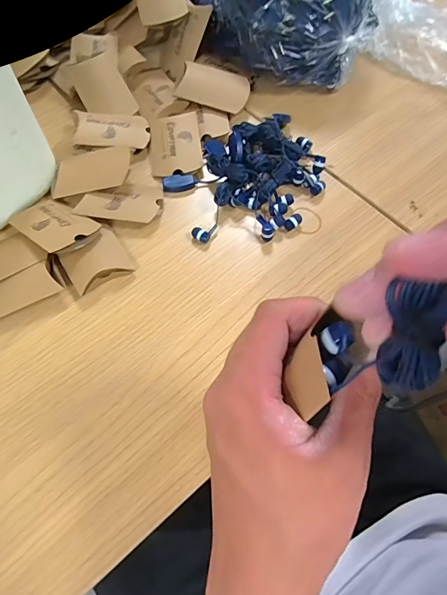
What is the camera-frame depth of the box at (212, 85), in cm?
45.3
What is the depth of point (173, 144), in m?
0.418
